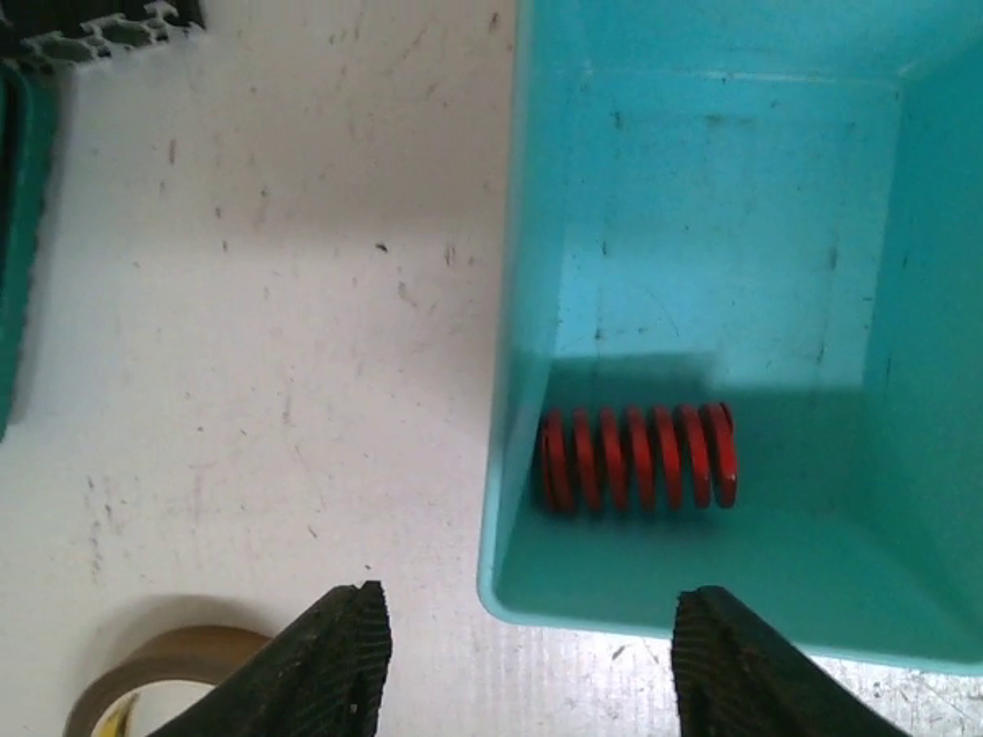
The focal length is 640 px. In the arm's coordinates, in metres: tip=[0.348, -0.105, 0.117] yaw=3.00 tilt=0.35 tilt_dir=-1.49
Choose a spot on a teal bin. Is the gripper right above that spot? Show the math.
Teal bin: at (776, 216)
Going straight down, the gripper lands at: (563, 491)
Offset right in the image: about 0.061 m
Offset up in the image: about 0.075 m
Image right, in the arm's axes = (cos(yaw), sin(yaw)) = (cos(3.00), sin(3.00)) = (-0.990, 0.141)
Image up, in the arm's axes = (-sin(yaw), cos(yaw)) = (-0.141, -0.990)
Move = offset right * image right + offset up * image up = 0.061 * (-0.990, 0.141) + 0.075 * (-0.141, -0.990) = (-0.071, -0.066) m
Goal = tip + move = (0.348, -0.105) + (-0.071, -0.066) = (0.277, -0.171) m
Length of the move = sqrt((-0.071)^2 + (-0.066)^2) = 0.097 m
Lined up (within 0.02 m)? 0.097 >= 0.02, so no
